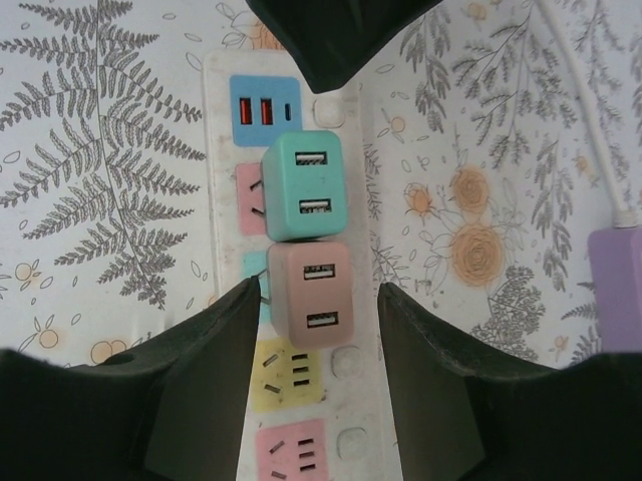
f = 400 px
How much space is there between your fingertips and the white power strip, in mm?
76 mm.
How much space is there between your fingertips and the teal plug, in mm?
42 mm.
